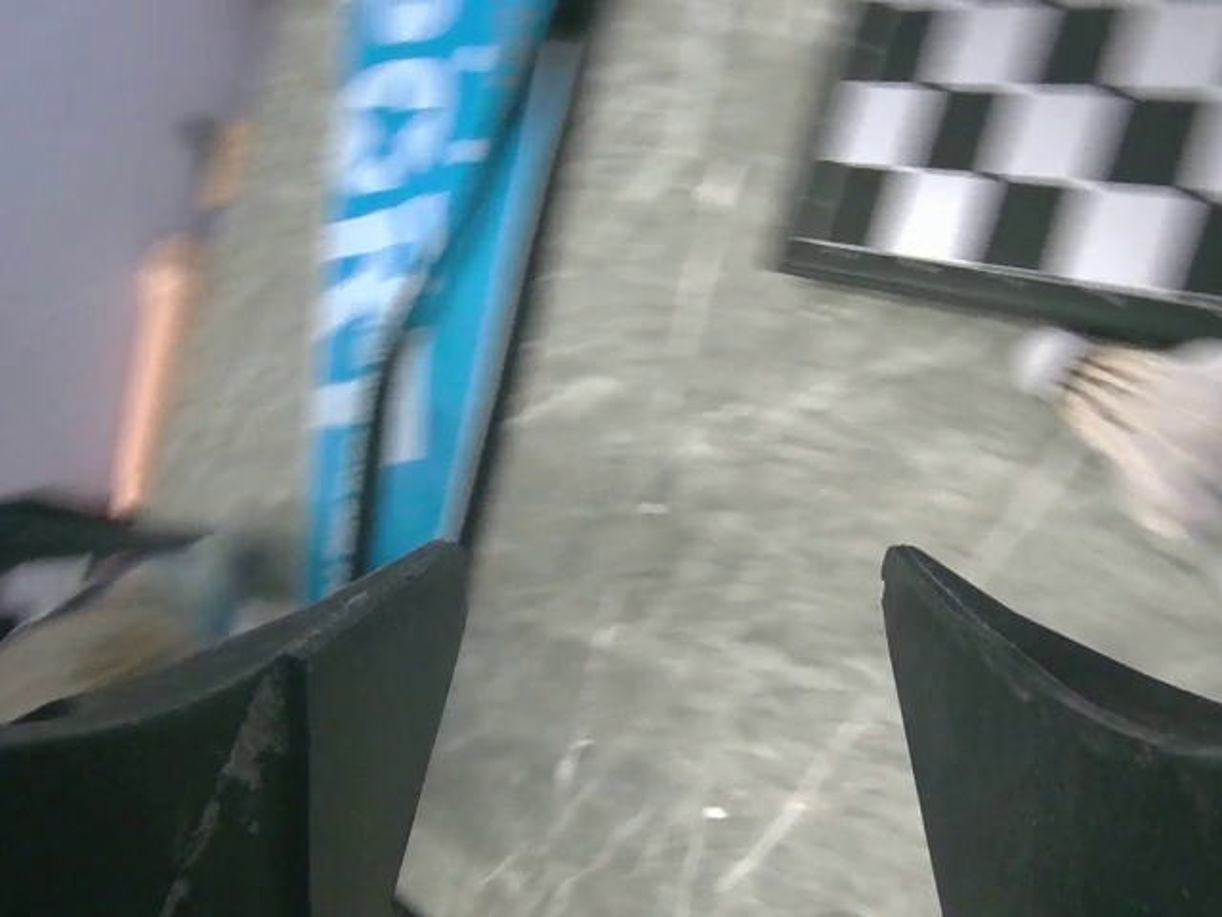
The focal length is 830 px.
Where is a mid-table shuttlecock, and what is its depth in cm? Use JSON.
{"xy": [1190, 411], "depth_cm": 25.0}
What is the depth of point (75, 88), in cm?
63.6
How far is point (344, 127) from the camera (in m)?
0.584
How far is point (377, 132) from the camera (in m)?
0.564
